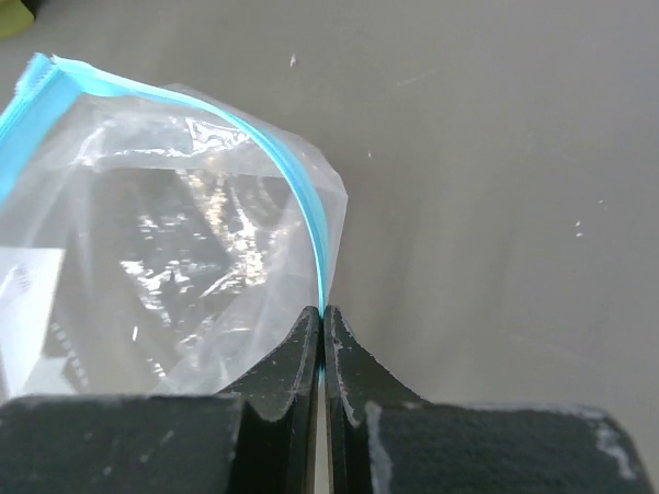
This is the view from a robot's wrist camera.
the spot at x=554, y=399 distance from viewpoint (inches) = 7.6
sensor-to-spot at x=127, y=343 distance (inches) = 10.1
estimated 3D distance, the spot at x=639, y=397 to the spot at x=578, y=259 (inches) = 2.6
estimated 3D distance, the spot at x=496, y=347 to the spot at x=554, y=399 (inches) = 1.3
the spot at x=632, y=68 depth (inches) = 8.3
viewer distance to the spot at x=578, y=259 (inches) = 7.9
direct distance the spot at x=127, y=343–the spot at x=420, y=307 (inches) = 6.9
